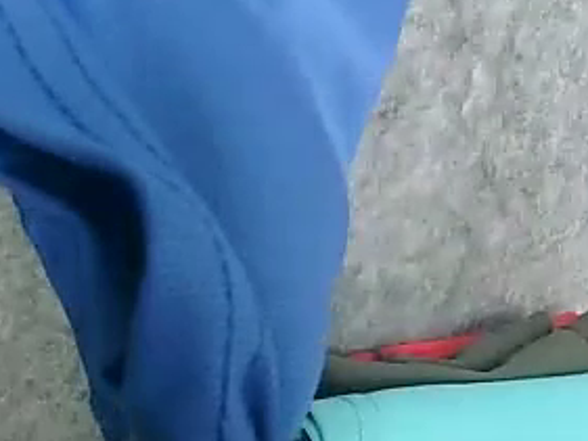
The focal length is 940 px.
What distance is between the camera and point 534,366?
11.32 inches

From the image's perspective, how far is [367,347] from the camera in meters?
0.31

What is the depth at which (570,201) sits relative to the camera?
35.3 cm

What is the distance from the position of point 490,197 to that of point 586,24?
0.07 m

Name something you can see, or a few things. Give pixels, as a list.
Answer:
- soft blue shirt (174, 88)

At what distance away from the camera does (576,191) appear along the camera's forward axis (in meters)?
0.35

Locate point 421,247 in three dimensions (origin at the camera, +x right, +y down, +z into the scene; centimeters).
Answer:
(4.2, 0.9, 31.2)

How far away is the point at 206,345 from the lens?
120mm

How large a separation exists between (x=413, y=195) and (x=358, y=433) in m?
0.09

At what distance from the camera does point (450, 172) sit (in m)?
0.31

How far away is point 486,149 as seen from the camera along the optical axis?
1.034 ft

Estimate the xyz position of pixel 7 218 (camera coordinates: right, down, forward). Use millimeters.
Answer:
(-67, 0, 222)

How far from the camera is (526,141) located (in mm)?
326
